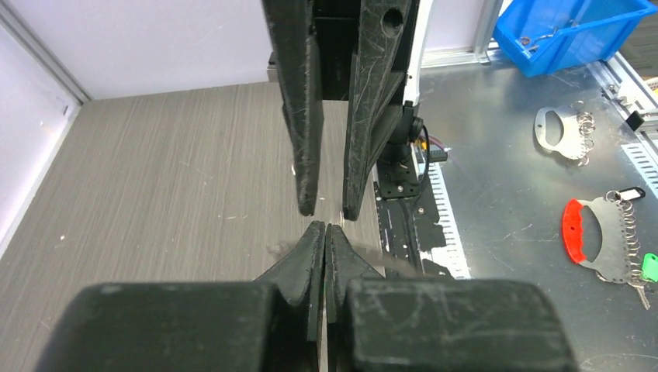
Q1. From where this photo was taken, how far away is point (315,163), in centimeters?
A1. Looks like 14.3 cm.

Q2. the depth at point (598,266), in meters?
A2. The depth is 0.499 m.

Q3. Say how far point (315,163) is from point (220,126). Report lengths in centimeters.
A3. 67.3 cm

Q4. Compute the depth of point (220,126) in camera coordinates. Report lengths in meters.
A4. 0.759 m.

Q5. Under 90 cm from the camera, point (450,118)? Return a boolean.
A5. True

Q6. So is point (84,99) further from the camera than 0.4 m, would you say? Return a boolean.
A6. True

